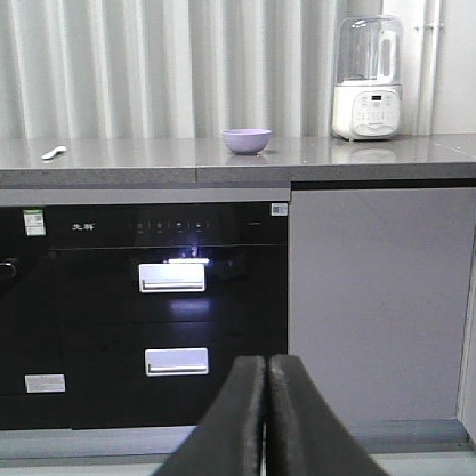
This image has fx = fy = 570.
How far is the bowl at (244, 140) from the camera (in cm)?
150.3
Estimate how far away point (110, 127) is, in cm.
188.9
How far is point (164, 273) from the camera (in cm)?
141.2
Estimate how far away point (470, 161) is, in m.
1.338
